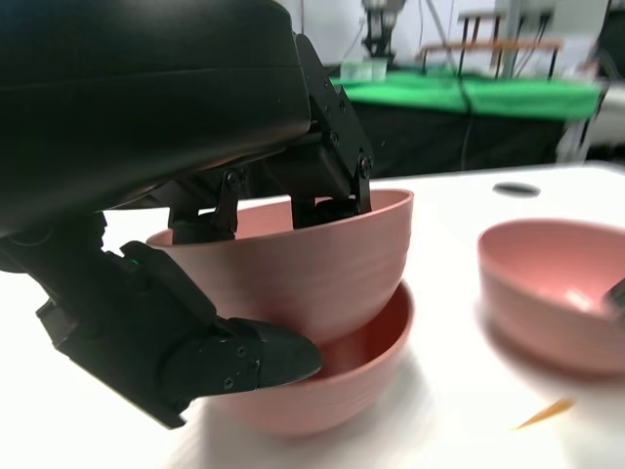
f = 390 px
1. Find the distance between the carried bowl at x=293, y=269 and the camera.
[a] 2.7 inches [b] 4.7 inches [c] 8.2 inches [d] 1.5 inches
b
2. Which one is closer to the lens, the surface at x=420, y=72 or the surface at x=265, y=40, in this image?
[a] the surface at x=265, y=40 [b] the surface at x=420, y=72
a
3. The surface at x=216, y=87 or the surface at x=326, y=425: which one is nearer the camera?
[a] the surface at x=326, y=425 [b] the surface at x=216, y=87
b
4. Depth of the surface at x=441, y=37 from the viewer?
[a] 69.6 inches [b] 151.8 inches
a
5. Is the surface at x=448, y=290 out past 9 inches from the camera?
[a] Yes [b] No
a
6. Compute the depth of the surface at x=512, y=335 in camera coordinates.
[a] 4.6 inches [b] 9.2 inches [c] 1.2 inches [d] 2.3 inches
b
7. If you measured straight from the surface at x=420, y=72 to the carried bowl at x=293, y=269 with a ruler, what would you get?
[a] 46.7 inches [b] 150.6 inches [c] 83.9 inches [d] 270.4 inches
a
